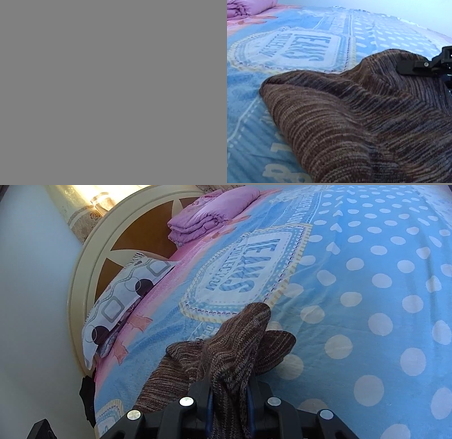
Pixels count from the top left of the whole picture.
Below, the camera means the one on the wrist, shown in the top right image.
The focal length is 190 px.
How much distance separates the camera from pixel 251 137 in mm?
175

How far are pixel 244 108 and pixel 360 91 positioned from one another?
5.69 inches

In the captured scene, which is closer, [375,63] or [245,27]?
[375,63]

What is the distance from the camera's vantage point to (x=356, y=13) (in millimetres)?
1148

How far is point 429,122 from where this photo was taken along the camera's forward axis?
159 mm

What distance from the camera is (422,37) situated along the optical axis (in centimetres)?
82.2

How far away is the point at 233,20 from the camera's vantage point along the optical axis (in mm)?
697

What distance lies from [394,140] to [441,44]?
0.856m

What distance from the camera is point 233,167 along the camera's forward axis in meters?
0.140

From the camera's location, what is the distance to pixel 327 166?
93 millimetres

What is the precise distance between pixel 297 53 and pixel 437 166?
1.135ft

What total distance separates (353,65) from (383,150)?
25.5cm

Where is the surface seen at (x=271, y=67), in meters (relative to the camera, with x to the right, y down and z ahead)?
(-0.121, -0.047, 0.320)

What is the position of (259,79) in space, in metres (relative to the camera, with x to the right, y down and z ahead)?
(-0.126, -0.024, 0.278)

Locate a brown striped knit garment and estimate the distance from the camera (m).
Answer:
[380,124], 0.155 m

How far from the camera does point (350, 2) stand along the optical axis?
2.020m

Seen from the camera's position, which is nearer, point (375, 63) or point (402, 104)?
point (402, 104)

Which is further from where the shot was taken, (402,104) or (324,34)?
(324,34)
